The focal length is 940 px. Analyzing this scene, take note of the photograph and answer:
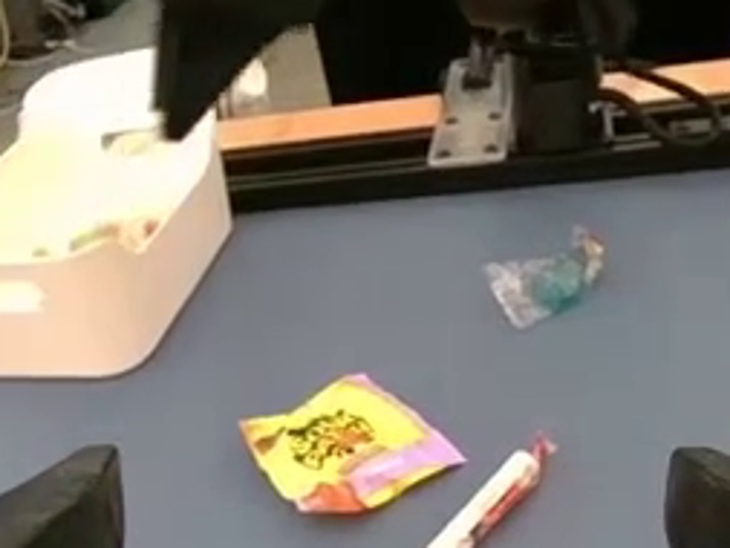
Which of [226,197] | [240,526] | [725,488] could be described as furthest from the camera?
[226,197]

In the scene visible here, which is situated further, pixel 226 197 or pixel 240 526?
pixel 226 197

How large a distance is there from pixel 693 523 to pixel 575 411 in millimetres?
319

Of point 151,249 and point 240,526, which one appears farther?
point 151,249

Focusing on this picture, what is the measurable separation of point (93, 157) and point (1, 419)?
0.220 metres

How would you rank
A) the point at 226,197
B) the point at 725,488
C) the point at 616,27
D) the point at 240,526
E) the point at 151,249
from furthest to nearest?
the point at 226,197, the point at 616,27, the point at 151,249, the point at 240,526, the point at 725,488

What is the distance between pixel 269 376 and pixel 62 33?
4396 mm

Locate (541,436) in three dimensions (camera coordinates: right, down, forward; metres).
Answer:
(0.075, 0.070, 0.403)

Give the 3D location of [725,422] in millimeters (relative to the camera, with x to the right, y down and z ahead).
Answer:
(149, 62, 392)

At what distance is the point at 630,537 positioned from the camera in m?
0.347

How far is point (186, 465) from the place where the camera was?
0.429 meters

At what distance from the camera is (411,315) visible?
1.654 feet

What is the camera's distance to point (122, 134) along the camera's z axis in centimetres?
64.2

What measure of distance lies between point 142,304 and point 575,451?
244mm

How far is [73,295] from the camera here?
474 mm

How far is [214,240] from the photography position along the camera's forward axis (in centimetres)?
60.0

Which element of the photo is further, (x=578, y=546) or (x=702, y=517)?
(x=578, y=546)

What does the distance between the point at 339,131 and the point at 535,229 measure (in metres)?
0.237

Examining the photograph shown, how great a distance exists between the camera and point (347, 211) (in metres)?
0.624

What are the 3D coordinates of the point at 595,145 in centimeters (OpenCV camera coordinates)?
(14.3, -7.9, 59.8)

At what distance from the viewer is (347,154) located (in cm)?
66.8

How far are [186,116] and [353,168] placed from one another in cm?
21.5

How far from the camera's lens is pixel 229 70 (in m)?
0.426
